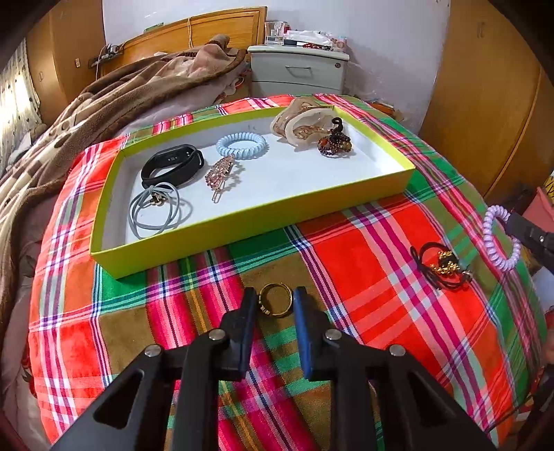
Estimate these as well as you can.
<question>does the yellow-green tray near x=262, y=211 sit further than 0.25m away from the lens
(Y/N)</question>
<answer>N</answer>
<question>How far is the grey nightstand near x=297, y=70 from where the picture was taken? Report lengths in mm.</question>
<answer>About 646mm</answer>
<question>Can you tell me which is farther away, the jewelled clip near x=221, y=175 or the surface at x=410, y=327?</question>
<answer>The jewelled clip near x=221, y=175</answer>
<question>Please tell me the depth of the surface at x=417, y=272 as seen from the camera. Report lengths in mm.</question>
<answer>About 137mm</answer>
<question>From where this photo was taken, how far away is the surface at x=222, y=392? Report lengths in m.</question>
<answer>About 0.092m</answer>
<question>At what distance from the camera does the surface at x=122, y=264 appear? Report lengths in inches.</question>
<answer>About 4.6in</answer>
